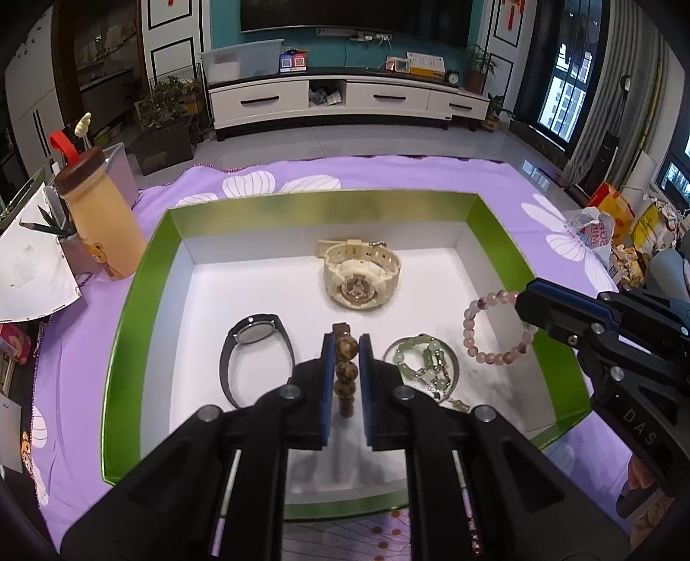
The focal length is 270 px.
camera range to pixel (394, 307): 0.22 m
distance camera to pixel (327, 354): 0.11 m
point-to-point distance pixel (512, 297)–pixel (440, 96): 1.97 m
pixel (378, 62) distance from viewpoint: 1.49 m
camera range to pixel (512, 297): 0.13 m
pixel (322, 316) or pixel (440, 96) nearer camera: pixel (322, 316)
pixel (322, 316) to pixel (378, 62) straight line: 2.06 m
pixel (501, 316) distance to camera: 0.19 m
